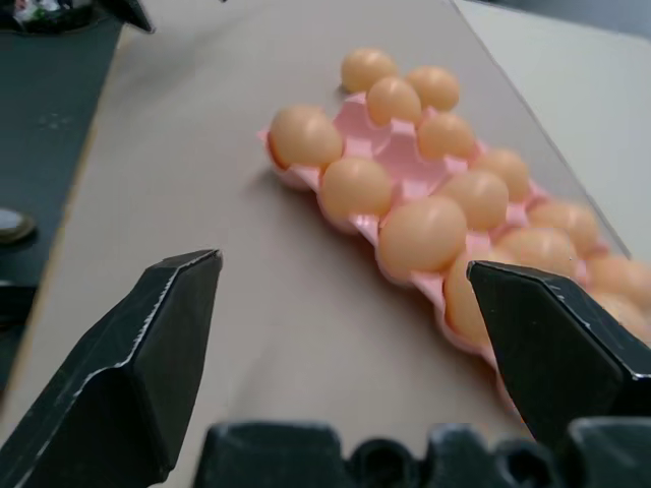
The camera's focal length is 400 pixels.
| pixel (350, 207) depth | 0.214 metres |
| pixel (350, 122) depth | 0.290 metres |
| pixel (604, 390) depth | 0.060 metres |
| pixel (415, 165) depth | 0.266 metres |
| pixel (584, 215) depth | 0.242 metres |
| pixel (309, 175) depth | 0.225 metres |
